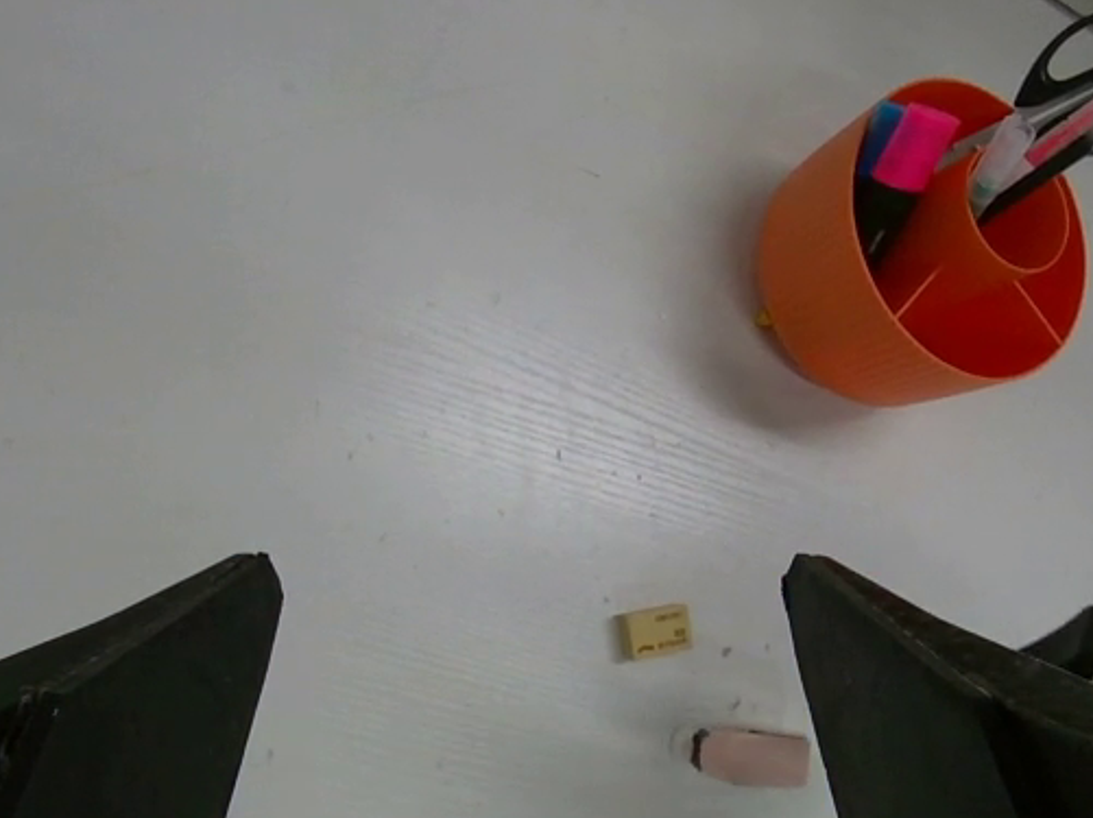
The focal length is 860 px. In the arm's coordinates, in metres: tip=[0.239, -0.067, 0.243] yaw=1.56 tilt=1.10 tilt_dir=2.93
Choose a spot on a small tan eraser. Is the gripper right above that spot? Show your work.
Small tan eraser: at (657, 631)
Spot straight below the gripper: (355, 604)
Gap right in the picture ~ 0.138 m
Gap up in the picture ~ -0.013 m
Picture right, in the arm's axes = (cos(yaw), sin(yaw)) = (cos(1.56), sin(1.56)) = (0.011, 1.000)
Picture up, in the arm's axes = (-sin(yaw), cos(yaw)) = (-1.000, 0.011)
Move = gap right * picture right + gap up * picture up = 0.138 * (0.011, 1.000) + (-0.013) * (-1.000, 0.011) = (0.015, 0.138) m
New position = tip + move = (0.239, -0.067) + (0.015, 0.138) = (0.254, 0.071) m
Length of the move = sqrt(0.015**2 + 0.138**2) = 0.139 m
Lined up (within 0.02 m)? 0.139 >= 0.02, so no
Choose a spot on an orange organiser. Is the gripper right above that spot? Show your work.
Orange organiser: at (967, 308)
Spot straight below the gripper: (355, 604)
Gap right in the picture ~ 0.281 m
Gap up in the picture ~ 0.143 m
Picture right, in the arm's axes = (cos(yaw), sin(yaw)) = (cos(1.56), sin(1.56)) = (0.011, 1.000)
Picture up, in the arm's axes = (-sin(yaw), cos(yaw)) = (-1.000, 0.011)
Move = gap right * picture right + gap up * picture up = 0.281 * (0.011, 1.000) + 0.143 * (-1.000, 0.011) = (-0.140, 0.283) m
New position = tip + move = (0.239, -0.067) + (-0.140, 0.283) = (0.099, 0.216) m
Length of the move = sqrt((-0.140)**2 + 0.283**2) = 0.316 m
Lined up (within 0.02 m)? 0.316 >= 0.02, so no
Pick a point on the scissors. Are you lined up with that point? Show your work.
Scissors: at (1046, 97)
Spot straight below the gripper: (355, 604)
Gap right in the picture ~ 0.305 m
Gap up in the picture ~ 0.241 m
Picture right, in the arm's axes = (cos(yaw), sin(yaw)) = (cos(1.56), sin(1.56)) = (0.011, 1.000)
Picture up, in the arm's axes = (-sin(yaw), cos(yaw)) = (-1.000, 0.011)
Move = gap right * picture right + gap up * picture up = 0.305 * (0.011, 1.000) + 0.241 * (-1.000, 0.011) = (-0.238, 0.308) m
New position = tip + move = (0.239, -0.067) + (-0.238, 0.308) = (0.001, 0.241) m
Length of the move = sqrt((-0.238)**2 + 0.308**2) = 0.389 m
Lined up (within 0.02 m)? 0.389 >= 0.02, so no
